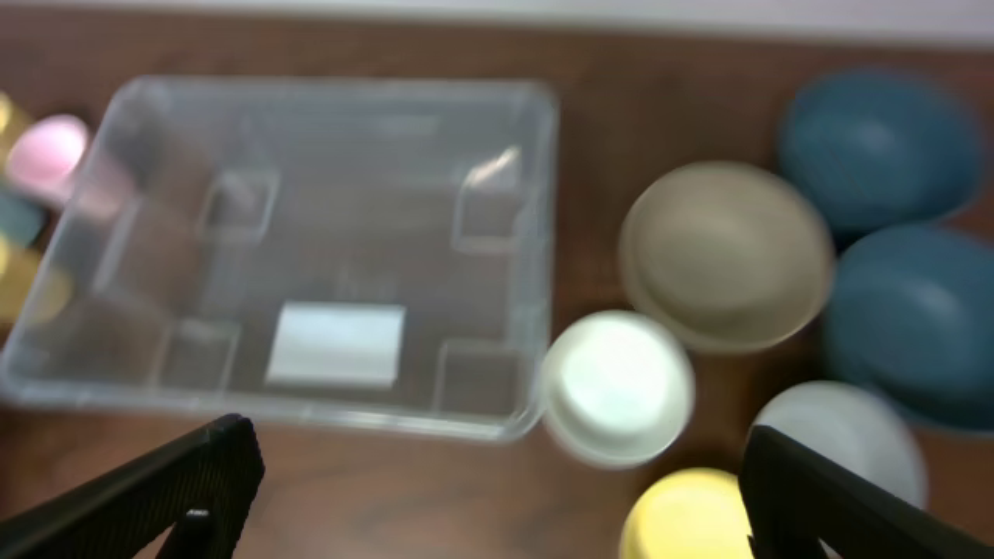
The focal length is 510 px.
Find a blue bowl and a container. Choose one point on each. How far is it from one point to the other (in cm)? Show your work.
Blue bowl: pixel (909, 311), depth: about 45.6 cm
Container: pixel (312, 274), depth: about 51.2 cm
Gap in the image plane: about 56.5 cm
Depth gap = 51.2 - 45.6 = 5.6 cm
Distance = sqrt(gap in the image plane^2 + depth gap^2) = sqrt(56.5^2 + 5.6^2) = 56.8 cm
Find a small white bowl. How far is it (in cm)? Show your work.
Position in the image: (615, 365)
Edge pixels: (617, 311), (617, 468)
Apparent size = 468 - 311 = 157 px
Actual size: about 12.8 cm
Distance = focal length * actual size / apparent size = 510 * 12.8 / 157 = 41.6 cm
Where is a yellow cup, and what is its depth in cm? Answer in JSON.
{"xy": [688, 519], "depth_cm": 40.7}
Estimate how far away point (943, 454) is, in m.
0.414
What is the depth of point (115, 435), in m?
0.467
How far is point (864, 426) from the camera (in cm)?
40.3
